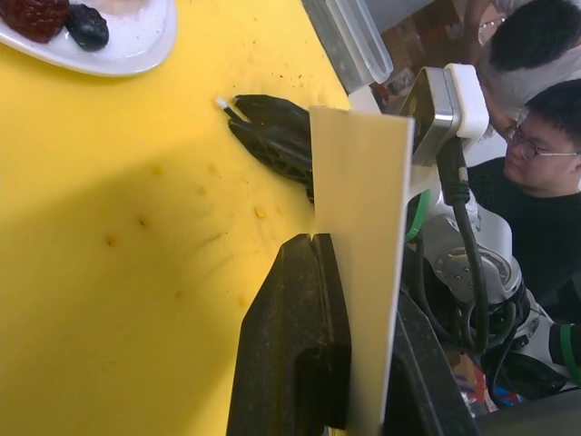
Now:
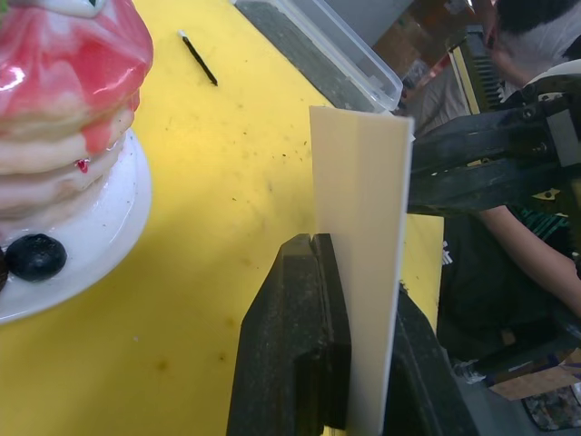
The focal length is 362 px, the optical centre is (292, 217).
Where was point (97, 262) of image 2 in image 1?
[126, 62]
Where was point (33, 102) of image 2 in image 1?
out of view
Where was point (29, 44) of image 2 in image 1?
out of view
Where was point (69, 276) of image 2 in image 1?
[104, 59]
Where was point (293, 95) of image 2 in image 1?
[299, 36]
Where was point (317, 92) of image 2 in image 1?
[319, 43]
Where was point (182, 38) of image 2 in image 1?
out of view
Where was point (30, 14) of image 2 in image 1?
out of view
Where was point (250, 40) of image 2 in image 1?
out of view
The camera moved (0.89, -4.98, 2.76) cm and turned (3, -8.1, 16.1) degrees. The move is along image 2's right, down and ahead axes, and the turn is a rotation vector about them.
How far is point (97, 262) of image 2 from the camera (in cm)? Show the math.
Match in image 1: (126, 62)
Lens distortion: small
With the camera's turn undone = (126, 62) rotated by (-3, 8.1, -16.1) degrees = (156, 133)
Shift in y = 133 − 262 = -129 px
Pixels from centre = 133 − 217 = -84 px
Depth = (focal length × move down − pixels from centre × move ahead) ÷ shift = (362 × (-4.98) − (-84) × 2.76) ÷ (-129) = (-1802.76 − (-231.84)) ÷ (-129) = -1570.92 ÷ (-129) = 12.2 cm
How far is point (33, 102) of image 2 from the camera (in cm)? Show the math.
Match in image 1: out of view, so can't triangulate
Estimated depth ≈ 8.0 cm
